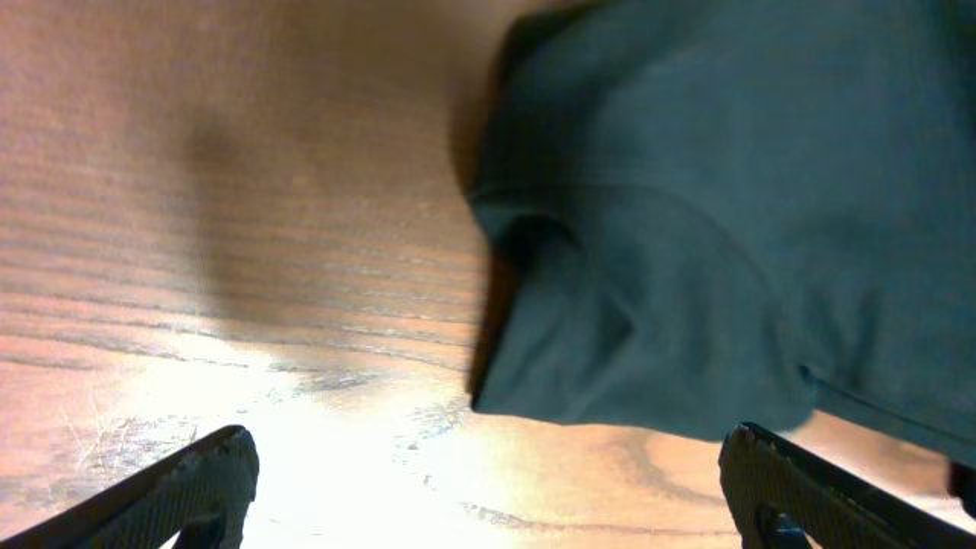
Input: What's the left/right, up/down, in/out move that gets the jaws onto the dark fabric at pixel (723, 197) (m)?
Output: Right 0.107 m, up 0.005 m, forward 0.148 m.
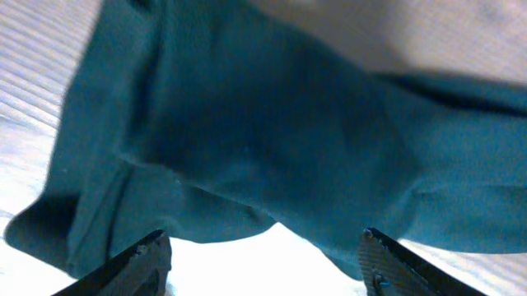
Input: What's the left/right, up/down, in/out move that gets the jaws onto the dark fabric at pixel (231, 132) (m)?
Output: Left 0.021 m, up 0.005 m, forward 0.089 m.
